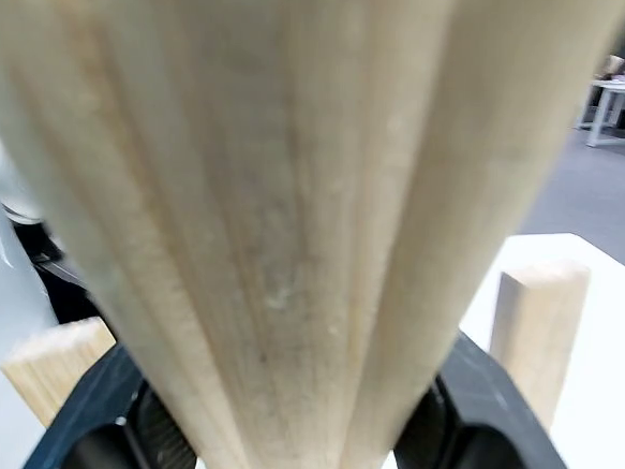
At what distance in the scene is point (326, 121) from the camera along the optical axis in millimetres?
38

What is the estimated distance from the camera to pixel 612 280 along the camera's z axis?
532 millimetres

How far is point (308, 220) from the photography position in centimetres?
4.2

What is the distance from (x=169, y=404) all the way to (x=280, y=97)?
0.181ft

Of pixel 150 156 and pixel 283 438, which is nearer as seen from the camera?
pixel 150 156

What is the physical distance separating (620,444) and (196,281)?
0.441 metres

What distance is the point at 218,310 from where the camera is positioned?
47mm

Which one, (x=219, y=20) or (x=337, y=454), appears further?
(x=337, y=454)

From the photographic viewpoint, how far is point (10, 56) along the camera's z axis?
3.4cm

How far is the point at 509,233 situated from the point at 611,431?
420 millimetres

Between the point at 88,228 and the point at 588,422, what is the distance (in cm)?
45.6

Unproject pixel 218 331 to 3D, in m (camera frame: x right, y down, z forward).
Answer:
(-0.015, 0.015, 0.049)

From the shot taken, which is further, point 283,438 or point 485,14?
point 283,438

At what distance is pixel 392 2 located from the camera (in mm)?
35

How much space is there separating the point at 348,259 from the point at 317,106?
0.77 inches

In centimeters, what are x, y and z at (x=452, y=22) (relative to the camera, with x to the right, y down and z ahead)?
(1.4, -2.1, 3.5)

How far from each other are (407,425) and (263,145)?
0.194ft

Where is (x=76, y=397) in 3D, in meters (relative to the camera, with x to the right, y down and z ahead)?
(-0.043, 0.030, 0.055)

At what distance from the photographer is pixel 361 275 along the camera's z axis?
1.83 inches

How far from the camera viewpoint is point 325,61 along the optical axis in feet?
0.117

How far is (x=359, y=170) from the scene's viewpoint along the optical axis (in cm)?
4.0
